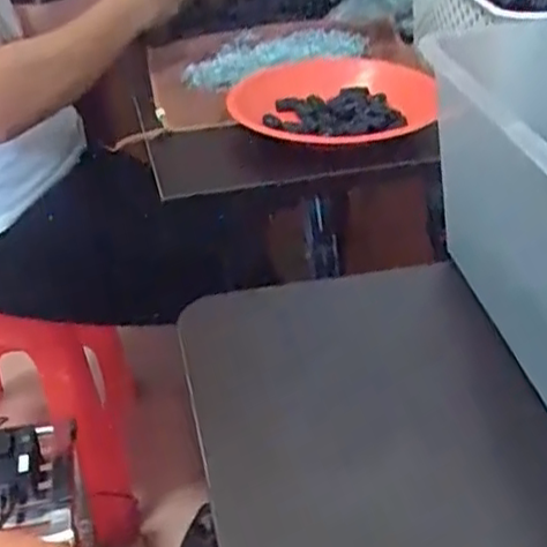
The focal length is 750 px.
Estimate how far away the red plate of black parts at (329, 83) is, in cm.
72.4
